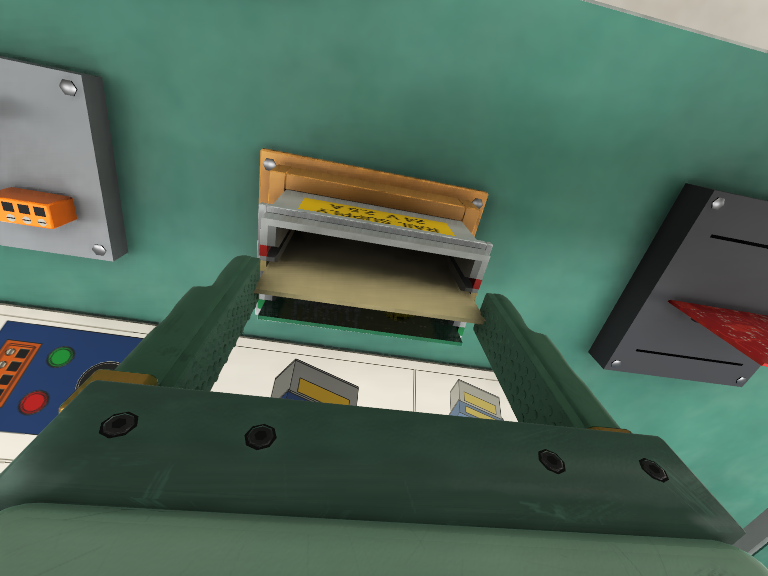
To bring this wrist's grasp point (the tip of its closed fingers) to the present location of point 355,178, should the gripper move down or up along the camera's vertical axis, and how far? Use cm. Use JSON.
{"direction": "up", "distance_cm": 7.1}

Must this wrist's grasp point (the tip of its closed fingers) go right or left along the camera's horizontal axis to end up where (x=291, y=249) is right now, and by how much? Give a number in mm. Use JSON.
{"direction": "left", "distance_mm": 43}

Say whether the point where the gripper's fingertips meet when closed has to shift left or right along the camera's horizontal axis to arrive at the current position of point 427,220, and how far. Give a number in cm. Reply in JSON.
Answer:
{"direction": "right", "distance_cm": 2.9}

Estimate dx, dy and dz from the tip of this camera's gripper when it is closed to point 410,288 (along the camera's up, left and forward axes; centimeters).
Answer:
(0.3, -1.7, 1.2)

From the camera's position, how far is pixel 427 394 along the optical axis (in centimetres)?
27.5

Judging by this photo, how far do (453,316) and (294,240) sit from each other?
0.096 metres

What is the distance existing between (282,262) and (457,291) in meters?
0.085

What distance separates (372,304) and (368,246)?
0.217 ft

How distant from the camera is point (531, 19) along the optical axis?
7.41 inches

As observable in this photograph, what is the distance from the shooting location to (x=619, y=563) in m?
0.048

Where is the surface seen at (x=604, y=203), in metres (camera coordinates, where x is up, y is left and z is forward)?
(0.058, -0.151, 0.238)

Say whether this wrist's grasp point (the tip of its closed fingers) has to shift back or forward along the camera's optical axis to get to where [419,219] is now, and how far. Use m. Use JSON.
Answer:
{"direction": "forward", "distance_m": 0.042}

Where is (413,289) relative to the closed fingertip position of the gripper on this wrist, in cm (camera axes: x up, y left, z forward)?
(0.3, -1.8, 1.1)

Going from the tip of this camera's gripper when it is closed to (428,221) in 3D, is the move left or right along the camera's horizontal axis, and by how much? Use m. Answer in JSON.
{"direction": "right", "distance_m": 0.029}

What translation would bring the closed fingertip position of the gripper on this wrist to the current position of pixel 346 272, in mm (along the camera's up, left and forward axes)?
(11, 14, 14)

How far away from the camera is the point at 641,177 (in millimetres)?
231

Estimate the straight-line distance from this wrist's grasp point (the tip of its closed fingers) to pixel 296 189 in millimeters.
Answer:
86

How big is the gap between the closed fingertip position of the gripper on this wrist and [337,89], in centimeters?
12.7

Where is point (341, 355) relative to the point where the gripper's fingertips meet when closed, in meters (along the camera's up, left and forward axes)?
(-0.050, 0.029, 0.124)

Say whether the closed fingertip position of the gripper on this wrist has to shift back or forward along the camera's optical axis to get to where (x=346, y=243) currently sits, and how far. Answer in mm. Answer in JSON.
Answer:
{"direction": "forward", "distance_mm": 47}
